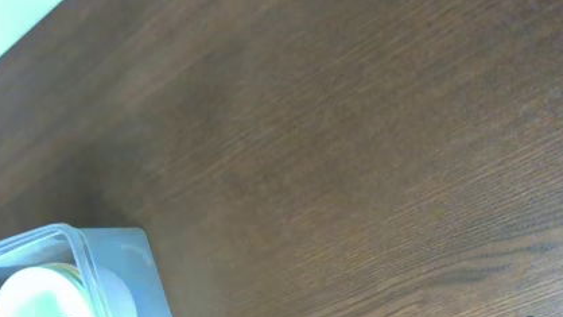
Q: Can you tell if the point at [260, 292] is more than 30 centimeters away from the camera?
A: Yes
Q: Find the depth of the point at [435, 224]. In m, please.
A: 0.326 meters, roughly.
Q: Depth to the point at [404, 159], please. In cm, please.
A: Roughly 33.7 centimeters from the viewpoint.
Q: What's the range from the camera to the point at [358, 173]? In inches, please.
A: I'd say 13.7 inches.
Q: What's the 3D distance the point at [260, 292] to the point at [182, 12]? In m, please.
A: Straight line: 0.266 meters.
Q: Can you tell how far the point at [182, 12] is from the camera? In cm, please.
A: The point at [182, 12] sits about 41.8 centimeters away.
